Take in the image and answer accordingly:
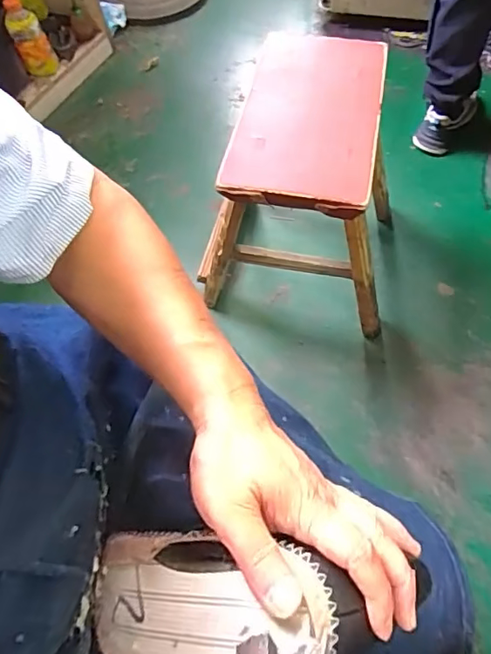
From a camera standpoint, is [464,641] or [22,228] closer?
[22,228]

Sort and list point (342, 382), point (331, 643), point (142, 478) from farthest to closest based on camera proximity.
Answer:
point (342, 382)
point (142, 478)
point (331, 643)

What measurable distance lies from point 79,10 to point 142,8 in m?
0.261

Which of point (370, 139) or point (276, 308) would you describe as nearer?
point (370, 139)

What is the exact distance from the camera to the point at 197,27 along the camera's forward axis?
145.9cm

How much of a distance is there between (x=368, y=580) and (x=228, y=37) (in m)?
1.523

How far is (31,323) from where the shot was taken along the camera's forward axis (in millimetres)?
505

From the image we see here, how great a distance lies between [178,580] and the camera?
37.4 centimetres

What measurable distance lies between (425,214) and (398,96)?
344mm

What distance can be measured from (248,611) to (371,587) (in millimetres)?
70

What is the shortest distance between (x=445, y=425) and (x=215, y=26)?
52.41 inches

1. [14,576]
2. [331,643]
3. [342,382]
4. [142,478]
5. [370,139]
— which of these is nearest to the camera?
[331,643]

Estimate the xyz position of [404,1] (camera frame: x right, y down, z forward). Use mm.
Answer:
(468, -959, 1234)

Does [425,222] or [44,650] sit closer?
[44,650]

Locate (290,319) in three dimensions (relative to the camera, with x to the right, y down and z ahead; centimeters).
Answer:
(10.0, -3.1, 107.7)

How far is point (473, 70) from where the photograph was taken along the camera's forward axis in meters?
0.940

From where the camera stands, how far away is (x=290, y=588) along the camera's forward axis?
31.1 cm

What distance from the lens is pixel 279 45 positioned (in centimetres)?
75.4

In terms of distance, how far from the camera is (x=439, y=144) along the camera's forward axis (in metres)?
1.146

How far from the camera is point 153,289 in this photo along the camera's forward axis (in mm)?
385

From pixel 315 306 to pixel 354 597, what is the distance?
0.789m

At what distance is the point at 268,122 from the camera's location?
0.707 m

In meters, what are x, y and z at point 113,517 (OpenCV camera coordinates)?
(-0.095, 0.130, 0.446)
